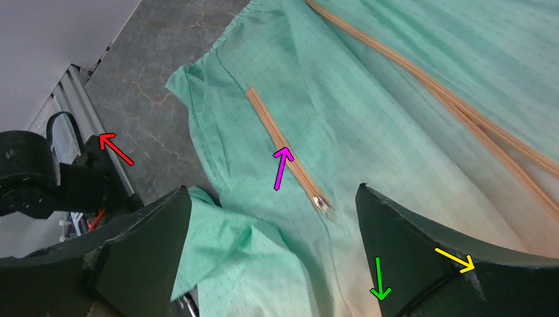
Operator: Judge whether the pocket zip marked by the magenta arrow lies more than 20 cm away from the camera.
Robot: yes
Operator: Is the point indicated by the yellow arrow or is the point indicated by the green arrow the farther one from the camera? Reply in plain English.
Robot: As for the point indicated by the yellow arrow and the point indicated by the green arrow, the farther away is the point indicated by the green arrow.
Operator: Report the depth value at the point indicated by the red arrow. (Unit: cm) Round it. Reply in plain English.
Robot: From the lens, the point indicated by the red arrow is about 48 cm away.
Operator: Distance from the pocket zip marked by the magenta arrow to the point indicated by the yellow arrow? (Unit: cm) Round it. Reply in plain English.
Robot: Going straight from the point indicated by the yellow arrow to the pocket zip marked by the magenta arrow covers 24 cm.
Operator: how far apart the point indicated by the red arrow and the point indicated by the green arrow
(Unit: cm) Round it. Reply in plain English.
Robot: The Euclidean distance from the point indicated by the red arrow to the point indicated by the green arrow measures 49 cm.
